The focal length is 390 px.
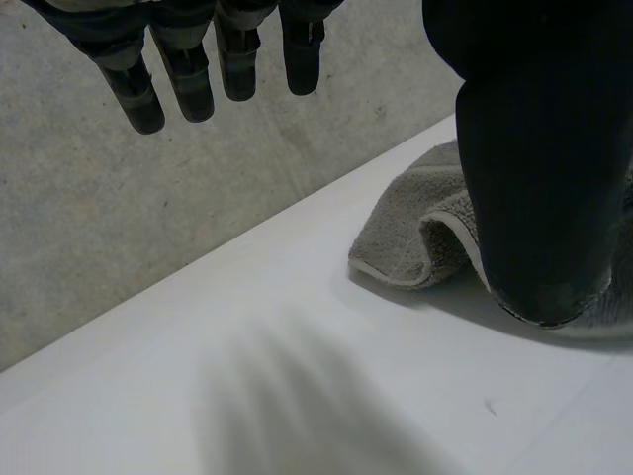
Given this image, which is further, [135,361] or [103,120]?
[103,120]

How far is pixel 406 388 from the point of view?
0.211m

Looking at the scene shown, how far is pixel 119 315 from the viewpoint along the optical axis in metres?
0.538

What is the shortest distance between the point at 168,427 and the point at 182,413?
1.2 cm

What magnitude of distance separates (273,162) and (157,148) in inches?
7.18

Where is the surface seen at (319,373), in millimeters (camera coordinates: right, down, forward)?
(2, 86, 252)

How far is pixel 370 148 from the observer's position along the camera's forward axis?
735mm

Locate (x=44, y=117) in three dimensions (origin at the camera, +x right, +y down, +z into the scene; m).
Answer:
(-0.361, -0.163, 0.507)

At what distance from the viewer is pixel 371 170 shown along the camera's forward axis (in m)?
0.667

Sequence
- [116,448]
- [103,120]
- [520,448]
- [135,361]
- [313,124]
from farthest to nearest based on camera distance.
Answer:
[313,124]
[103,120]
[135,361]
[116,448]
[520,448]

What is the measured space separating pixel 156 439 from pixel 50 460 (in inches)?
4.23

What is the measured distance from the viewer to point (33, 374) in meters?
0.474

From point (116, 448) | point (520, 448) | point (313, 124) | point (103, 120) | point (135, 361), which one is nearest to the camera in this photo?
point (520, 448)

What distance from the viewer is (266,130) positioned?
2.106 ft

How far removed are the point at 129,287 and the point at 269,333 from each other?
36.1 cm

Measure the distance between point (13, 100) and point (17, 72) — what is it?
3.5 centimetres

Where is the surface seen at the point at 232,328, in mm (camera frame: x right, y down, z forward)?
(-79, 81, 361)

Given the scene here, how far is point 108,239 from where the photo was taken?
56.5 centimetres

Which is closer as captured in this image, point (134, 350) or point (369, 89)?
point (134, 350)

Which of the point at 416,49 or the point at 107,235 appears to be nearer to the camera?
the point at 107,235

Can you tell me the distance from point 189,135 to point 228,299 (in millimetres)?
297

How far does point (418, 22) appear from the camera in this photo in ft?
2.416

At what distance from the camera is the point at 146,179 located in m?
0.575
